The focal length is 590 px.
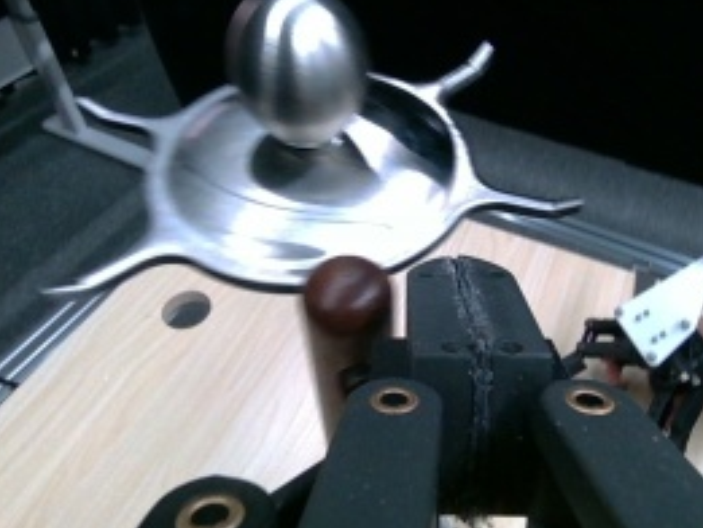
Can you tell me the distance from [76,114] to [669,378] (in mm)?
1903

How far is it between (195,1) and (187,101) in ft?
0.915

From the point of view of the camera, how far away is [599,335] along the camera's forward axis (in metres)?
0.490

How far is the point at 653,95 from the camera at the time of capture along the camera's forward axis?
1.356 m

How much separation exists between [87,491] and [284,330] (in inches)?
8.59

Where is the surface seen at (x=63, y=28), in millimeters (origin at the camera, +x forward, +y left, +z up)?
(2223, 1040, 856)

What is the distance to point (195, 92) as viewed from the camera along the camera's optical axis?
5.684 feet

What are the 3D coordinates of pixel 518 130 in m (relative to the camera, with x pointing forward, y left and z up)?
(1.824, -0.533, 0.424)

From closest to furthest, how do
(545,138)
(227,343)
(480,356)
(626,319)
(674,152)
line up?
(480,356) → (626,319) → (227,343) → (674,152) → (545,138)

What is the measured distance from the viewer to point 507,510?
81 millimetres

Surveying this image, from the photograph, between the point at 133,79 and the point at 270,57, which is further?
the point at 133,79

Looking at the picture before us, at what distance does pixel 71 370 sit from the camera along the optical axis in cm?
58.1

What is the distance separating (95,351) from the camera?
59.4 cm

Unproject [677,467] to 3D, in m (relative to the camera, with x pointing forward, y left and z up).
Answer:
(0.058, -0.034, -0.021)

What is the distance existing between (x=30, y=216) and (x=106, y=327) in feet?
4.263

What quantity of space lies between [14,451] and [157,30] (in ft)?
4.282

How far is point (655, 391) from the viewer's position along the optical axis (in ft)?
1.436

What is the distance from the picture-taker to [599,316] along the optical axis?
59.4 centimetres

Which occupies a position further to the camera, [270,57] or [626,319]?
[626,319]

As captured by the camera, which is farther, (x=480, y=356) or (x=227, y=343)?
(x=227, y=343)

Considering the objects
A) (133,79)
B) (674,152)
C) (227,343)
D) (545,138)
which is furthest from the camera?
(133,79)

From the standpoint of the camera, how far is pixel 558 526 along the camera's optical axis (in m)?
0.071

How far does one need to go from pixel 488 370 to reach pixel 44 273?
1.699m
